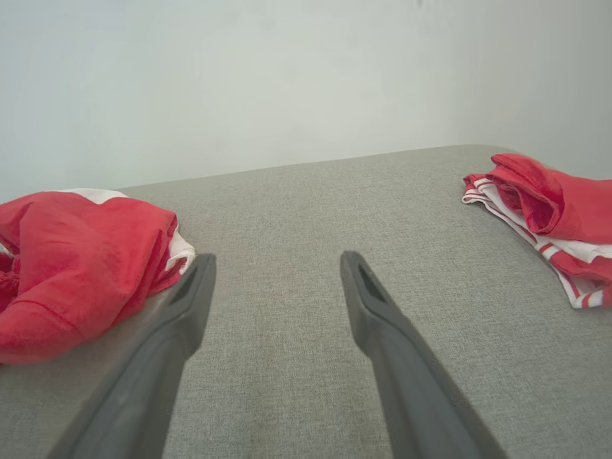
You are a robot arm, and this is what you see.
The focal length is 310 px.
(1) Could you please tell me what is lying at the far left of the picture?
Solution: It is a crumpled piece of red and white fabric.
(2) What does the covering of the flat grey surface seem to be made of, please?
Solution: Woven fabric
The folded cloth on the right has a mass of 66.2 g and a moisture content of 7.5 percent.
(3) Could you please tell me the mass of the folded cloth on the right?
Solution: 66.2 g
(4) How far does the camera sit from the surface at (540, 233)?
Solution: 24.0 centimeters.
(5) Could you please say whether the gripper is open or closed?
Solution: It is open.
